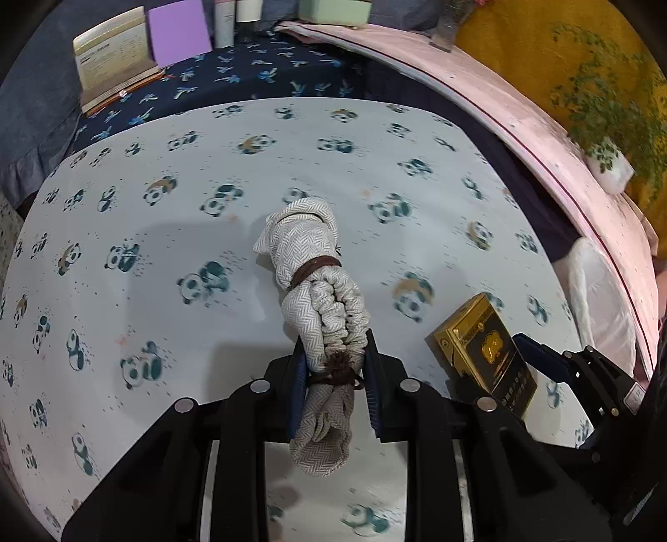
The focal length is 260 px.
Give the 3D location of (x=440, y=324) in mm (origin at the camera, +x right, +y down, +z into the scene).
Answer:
(73, 37, 163)

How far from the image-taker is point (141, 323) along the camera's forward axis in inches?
5.18

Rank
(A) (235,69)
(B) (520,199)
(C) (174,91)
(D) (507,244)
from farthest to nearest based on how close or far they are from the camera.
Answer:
(B) (520,199) → (A) (235,69) → (C) (174,91) → (D) (507,244)

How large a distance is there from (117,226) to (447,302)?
27.7 cm

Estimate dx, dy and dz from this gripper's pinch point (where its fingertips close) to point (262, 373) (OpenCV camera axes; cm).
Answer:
(-4.0, 2.3, 0.3)

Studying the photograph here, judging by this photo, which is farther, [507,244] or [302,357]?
[507,244]

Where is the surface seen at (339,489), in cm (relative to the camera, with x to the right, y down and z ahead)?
(0.3, 12.5, 10.8)

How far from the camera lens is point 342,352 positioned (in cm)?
9.9

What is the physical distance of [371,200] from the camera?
206 mm

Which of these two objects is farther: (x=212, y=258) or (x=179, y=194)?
(x=179, y=194)

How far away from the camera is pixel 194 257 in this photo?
160 mm

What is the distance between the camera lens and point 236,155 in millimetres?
211

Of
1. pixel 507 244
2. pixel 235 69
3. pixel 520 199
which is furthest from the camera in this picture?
pixel 520 199

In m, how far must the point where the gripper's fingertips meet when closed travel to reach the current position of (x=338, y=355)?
0.032

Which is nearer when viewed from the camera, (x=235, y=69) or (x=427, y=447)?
(x=427, y=447)

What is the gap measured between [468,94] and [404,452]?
50.9cm

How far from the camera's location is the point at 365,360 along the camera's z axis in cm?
9.9

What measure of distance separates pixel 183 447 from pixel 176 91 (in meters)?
0.540

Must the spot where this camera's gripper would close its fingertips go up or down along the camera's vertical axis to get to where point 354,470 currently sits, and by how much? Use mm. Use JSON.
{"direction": "down", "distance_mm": 80}

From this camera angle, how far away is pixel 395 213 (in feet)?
0.667

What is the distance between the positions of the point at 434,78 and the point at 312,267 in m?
0.477

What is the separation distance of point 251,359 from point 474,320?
5.29 inches

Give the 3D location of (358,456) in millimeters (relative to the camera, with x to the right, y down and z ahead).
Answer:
(14, 107, 119)

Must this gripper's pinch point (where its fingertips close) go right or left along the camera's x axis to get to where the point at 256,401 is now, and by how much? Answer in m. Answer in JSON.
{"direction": "left", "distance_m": 0.023}

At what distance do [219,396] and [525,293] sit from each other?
0.255 meters

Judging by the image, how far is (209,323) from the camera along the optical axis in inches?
5.57

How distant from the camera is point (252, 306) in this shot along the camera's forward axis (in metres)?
0.151
